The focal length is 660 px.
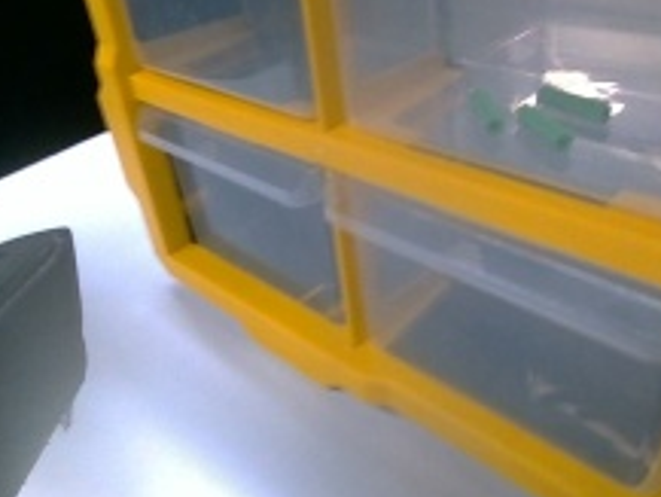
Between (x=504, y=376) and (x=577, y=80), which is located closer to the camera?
(x=577, y=80)

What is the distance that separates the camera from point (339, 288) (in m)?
0.27

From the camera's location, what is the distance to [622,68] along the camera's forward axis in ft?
0.46

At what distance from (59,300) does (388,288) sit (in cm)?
16.9

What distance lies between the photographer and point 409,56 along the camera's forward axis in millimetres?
182

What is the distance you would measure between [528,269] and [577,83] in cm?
5.2

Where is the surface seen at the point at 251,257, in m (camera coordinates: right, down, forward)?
(-0.037, 0.004, 0.308)

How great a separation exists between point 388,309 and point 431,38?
0.365 ft

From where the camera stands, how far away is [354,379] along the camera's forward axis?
0.27 meters

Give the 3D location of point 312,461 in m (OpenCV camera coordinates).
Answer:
(-0.007, 0.081, 0.256)

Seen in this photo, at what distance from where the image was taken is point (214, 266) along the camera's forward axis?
325mm

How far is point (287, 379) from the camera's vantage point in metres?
0.29

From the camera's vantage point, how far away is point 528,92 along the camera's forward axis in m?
0.16

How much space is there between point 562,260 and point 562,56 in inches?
2.05

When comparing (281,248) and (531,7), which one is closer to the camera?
(531,7)

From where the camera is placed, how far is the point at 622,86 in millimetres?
143

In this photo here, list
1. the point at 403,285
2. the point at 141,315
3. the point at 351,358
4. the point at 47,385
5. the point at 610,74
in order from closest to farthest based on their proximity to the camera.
the point at 47,385 → the point at 610,74 → the point at 403,285 → the point at 351,358 → the point at 141,315

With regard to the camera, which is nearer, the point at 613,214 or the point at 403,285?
the point at 613,214

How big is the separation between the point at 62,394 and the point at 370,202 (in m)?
0.14

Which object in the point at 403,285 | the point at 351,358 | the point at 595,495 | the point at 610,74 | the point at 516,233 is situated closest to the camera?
the point at 610,74

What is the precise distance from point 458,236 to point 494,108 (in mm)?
40

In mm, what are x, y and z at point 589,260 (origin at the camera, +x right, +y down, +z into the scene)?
(63, 3, 162)

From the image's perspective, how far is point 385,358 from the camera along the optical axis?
0.26 metres
